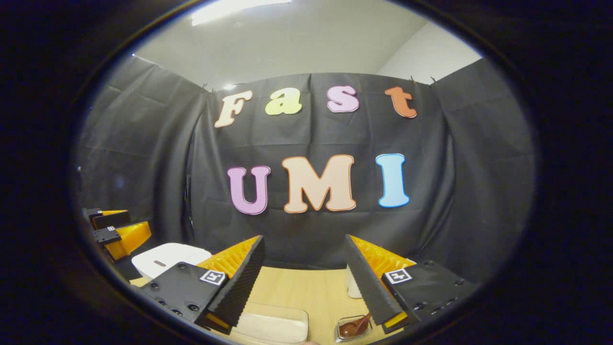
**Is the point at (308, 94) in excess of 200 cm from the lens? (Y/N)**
N

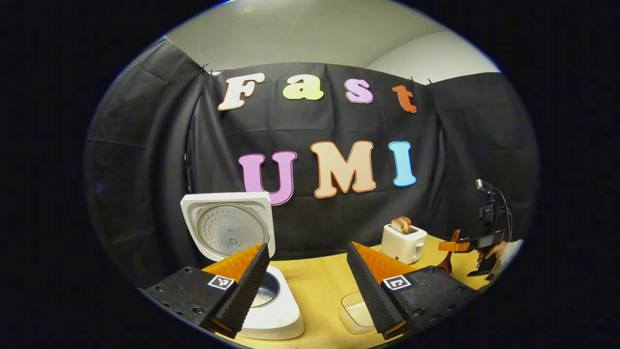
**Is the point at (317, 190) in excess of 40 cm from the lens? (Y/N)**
Y

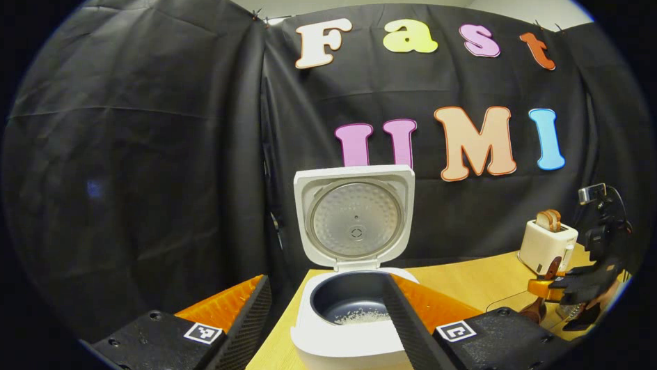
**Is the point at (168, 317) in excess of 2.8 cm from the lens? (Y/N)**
Y

